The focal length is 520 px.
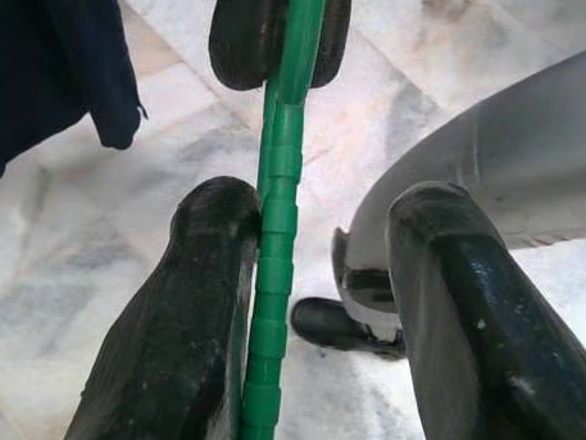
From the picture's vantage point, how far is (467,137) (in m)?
0.28

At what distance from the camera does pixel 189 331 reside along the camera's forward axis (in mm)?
61

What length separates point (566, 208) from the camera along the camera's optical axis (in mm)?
251

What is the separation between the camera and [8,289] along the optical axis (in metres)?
0.77

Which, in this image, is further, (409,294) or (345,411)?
(345,411)

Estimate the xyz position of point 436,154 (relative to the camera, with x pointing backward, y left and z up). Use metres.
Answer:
(-0.297, -0.083, 0.038)

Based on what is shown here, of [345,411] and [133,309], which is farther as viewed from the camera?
[345,411]

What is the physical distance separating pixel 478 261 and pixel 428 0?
43.16 inches

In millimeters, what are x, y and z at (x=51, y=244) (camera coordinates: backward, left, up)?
(-795, 373, -38)

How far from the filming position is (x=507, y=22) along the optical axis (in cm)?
104.1

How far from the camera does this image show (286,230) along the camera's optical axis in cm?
9.6

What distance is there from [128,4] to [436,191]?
3.331 feet

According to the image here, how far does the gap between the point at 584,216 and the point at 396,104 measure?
0.73 m

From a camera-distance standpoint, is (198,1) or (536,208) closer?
(536,208)

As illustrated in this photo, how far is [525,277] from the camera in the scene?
72 millimetres

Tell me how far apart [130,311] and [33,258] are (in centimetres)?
81.0

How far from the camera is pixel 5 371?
2.387 feet
